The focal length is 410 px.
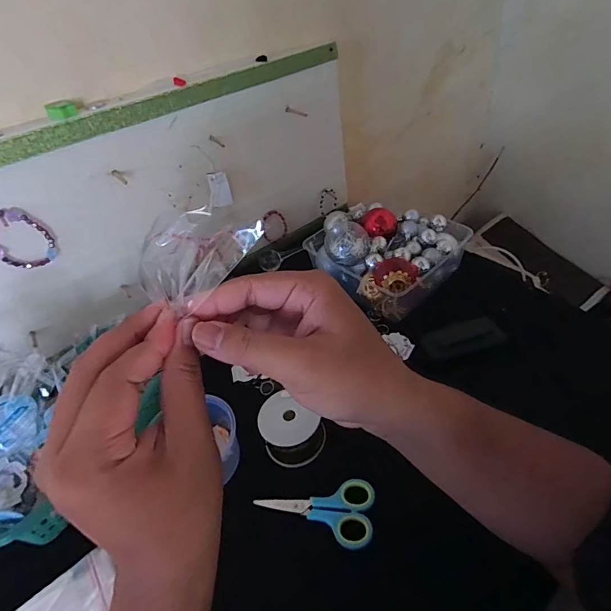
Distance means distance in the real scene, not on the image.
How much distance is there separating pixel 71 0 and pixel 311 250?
0.420 metres

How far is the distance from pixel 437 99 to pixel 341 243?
0.590 metres

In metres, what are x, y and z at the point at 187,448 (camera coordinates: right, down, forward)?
(-0.058, 0.069, 0.210)

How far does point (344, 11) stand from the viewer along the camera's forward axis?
2.296 ft

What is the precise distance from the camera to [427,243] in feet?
1.908

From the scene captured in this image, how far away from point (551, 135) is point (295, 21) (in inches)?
27.14

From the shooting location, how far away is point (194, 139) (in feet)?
1.878

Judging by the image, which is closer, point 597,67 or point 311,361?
point 311,361

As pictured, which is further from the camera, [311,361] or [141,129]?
[141,129]

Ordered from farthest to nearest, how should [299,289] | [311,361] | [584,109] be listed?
[584,109] → [299,289] → [311,361]

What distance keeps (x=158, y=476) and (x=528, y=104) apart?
1129mm

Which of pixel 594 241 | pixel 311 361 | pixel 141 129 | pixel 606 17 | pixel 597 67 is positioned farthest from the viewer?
pixel 594 241

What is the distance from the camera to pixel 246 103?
0.599m

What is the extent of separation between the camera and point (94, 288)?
24.66 inches

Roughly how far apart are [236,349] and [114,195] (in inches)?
17.99

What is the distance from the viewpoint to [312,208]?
76.9cm

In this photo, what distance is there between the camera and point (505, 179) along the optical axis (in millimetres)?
1164

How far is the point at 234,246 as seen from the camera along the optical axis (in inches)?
27.46

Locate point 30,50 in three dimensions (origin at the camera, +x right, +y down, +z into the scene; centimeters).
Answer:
(-31.7, -29.8, 47.3)

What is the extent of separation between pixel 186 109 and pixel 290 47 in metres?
0.260

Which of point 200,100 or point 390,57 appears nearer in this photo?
point 200,100

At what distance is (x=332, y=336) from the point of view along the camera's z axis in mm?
221

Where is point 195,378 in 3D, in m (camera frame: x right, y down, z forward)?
(-0.058, 0.038, 0.225)
